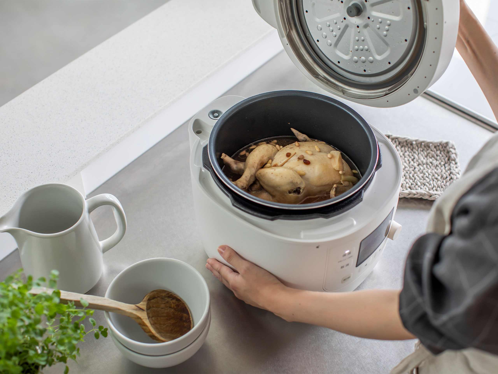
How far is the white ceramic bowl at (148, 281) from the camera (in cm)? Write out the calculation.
Edge pixels: (105, 296), (209, 296)
Actual size ≈ 20.5 cm
Apparent size = 209 - 105 = 104 px
Focal length ≈ 390 px
Distance from the camera = focal length × actual size / apparent size = 390 × 20.5 / 104 = 76.9 cm
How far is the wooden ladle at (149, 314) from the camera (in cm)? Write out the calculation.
Edge pixels: (60, 290), (173, 339)
Actual size ≈ 23.1 cm
Apparent size = √((173 - 60)² + (339 - 290)²) = 123 px
Distance from the camera = focal length × actual size / apparent size = 390 × 23.1 / 123 = 73.2 cm
